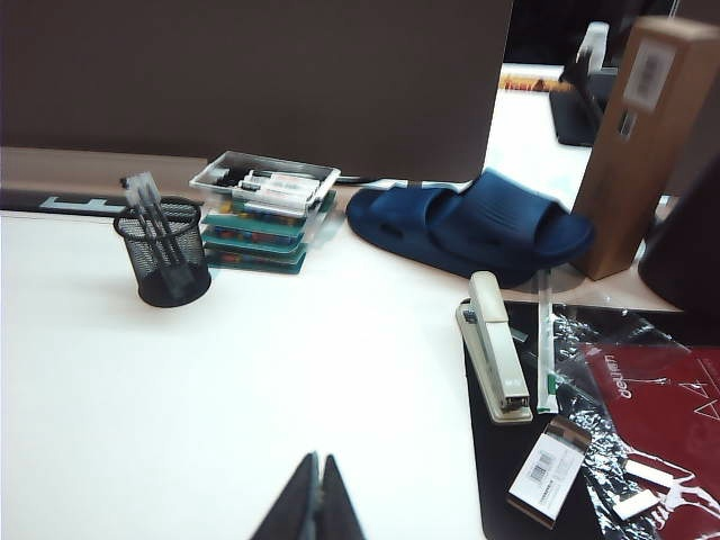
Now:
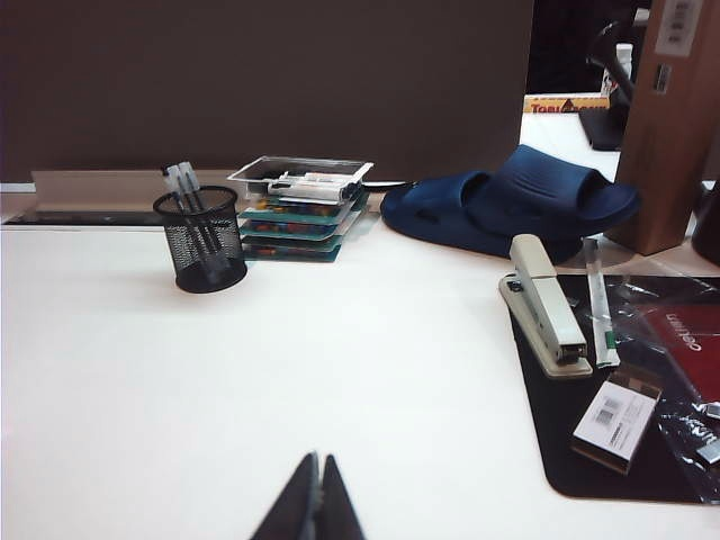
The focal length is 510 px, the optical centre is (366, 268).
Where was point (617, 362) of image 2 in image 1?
[555, 409]
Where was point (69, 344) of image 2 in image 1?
[32, 365]
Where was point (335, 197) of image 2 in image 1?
[301, 208]
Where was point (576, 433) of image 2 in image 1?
[512, 490]
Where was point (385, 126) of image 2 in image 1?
[355, 125]
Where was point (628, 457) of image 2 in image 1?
[554, 516]
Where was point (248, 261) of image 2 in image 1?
[211, 269]
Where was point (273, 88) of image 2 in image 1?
[240, 77]
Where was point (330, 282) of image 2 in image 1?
[294, 297]
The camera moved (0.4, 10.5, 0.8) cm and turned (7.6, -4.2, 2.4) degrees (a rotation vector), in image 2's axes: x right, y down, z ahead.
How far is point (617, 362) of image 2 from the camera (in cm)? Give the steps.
Same point in image 1: (555, 409)
Lens distortion: small
Corrected for the turn = (555, 409) rotated by (-7.6, 4.2, -2.4) degrees = (617, 481)
Parallax in y = 481 - 362 = 119 px
Pixels from centre = 481 - 268 = 213 px
Depth = (focal length × move down - pixels from centre × move ahead) / parallax = (510 × 10.5 - 213 × 0.8) / 119 = (5355 - 170.4) / 119 = 5184.6 / 119 = 43.6 cm
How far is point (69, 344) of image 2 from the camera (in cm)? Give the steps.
Same point in image 1: (32, 365)
Lens distortion: small
Corrected for the turn = (32, 365) rotated by (-7.6, 4.2, -2.4) degrees = (78, 445)
Parallax in y = 445 - 344 = 101 px
Pixels from centre = 445 - 268 = 177 px
Depth = (focal length × move down - pixels from centre × move ahead) / parallax = (510 × 10.5 - 177 × 0.8) / 101 = (5355 - 141.6) / 101 = 5213.4 / 101 = 51.6 cm
